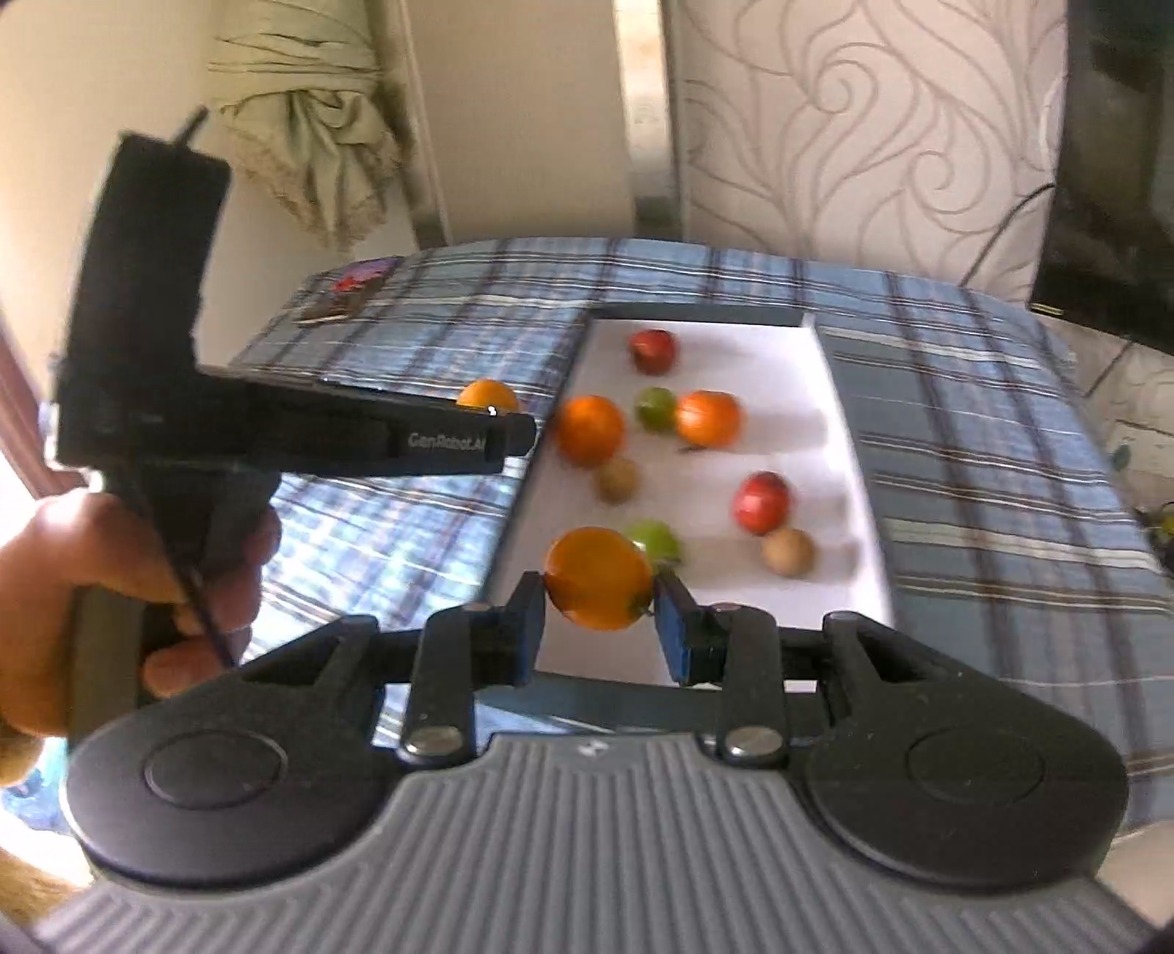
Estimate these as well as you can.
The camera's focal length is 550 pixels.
How far is the green fruit seen at [654, 402] from me, looking through this camera (cm)? Roughly is fine. Just the number.
Answer: 34
How far from the camera would you say the orange fruit seen at [596, 577] is (cm)? Roughly is fine. Just the number.
Answer: 13
Please work out how wide the red apple seen at [764, 494] is. I need it in cm. Roughly is fine. Just the number.
Answer: 3
What's the range from the camera to the red apple seen at [764, 494] (cm)? Roughly is fine. Just the number.
Answer: 26
